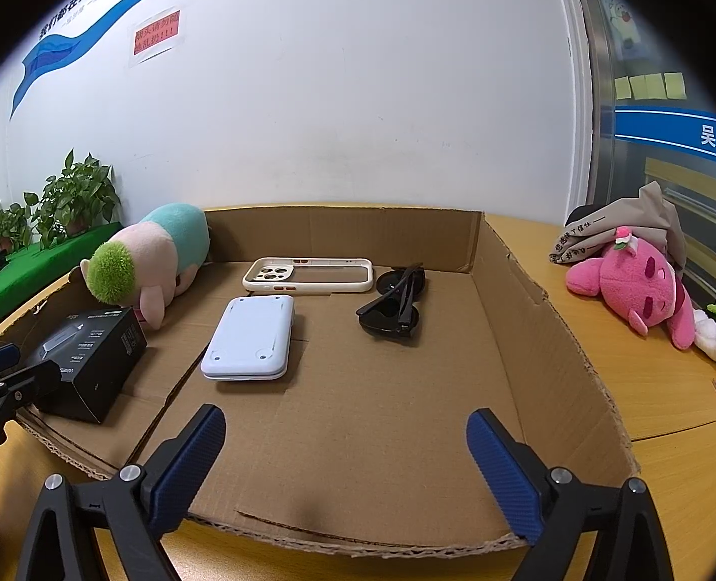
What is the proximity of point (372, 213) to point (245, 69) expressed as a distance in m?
0.78

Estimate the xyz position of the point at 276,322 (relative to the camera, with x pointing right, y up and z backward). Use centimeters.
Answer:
(-6.7, -2.5, -24.7)

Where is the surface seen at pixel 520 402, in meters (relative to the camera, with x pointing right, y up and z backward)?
(0.116, -0.076, -0.187)

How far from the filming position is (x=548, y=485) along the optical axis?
0.06m

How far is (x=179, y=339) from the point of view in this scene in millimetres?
260

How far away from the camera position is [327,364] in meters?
0.24

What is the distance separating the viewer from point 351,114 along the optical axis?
783 mm

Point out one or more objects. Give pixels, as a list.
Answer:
- cream phone case [307,276]
- pink plush [640,284]

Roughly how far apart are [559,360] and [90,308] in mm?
428

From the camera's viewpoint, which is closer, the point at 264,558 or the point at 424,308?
the point at 264,558

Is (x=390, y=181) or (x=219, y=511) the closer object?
(x=219, y=511)

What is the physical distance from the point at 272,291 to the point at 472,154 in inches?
28.91

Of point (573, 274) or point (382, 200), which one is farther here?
point (382, 200)

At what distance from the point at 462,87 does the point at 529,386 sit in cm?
84.7

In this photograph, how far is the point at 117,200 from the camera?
0.95m

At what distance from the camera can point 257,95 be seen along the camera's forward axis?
77.3 cm

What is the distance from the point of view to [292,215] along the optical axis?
387 mm

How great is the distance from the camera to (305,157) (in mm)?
855
